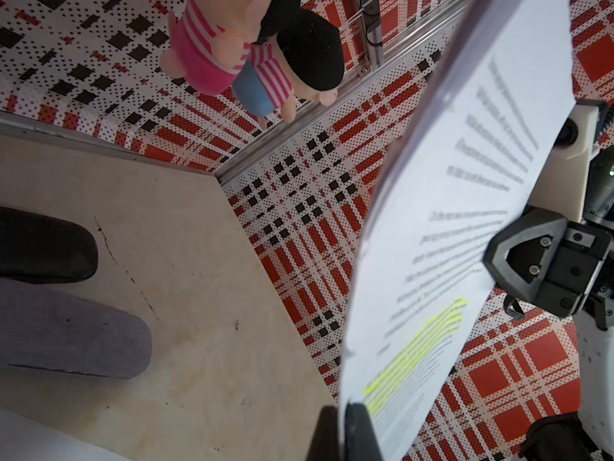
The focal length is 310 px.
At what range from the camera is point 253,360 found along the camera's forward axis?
0.56 meters

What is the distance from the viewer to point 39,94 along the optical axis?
45.6 centimetres

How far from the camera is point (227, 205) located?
0.77m

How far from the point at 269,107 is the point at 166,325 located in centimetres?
32.9

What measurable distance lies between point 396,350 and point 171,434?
14.08 inches

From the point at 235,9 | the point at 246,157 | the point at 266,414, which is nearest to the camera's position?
the point at 235,9

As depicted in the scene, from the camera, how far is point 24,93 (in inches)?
17.45

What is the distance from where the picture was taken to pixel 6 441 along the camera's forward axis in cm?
26.0

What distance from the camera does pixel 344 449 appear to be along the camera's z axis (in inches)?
2.89

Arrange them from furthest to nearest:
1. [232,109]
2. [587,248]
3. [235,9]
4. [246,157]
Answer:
[246,157] → [232,109] → [235,9] → [587,248]

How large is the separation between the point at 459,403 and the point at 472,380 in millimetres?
62

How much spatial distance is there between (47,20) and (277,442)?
23.02 inches

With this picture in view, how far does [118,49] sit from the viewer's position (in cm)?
44.8

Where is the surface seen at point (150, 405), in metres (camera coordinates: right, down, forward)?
(-0.170, 0.183, 0.365)

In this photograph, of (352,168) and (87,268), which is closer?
(87,268)

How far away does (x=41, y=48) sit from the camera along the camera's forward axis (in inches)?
15.92

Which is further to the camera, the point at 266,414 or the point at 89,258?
the point at 266,414

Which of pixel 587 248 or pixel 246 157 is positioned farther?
pixel 246 157

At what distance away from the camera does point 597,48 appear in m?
0.62

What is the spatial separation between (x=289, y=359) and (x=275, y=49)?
0.53 metres

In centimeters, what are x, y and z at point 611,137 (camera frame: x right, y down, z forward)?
(65.4, -18.6, 61.3)

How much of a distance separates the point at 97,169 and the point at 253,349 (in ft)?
1.16

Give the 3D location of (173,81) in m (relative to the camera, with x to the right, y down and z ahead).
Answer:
(-0.209, -0.222, 0.542)
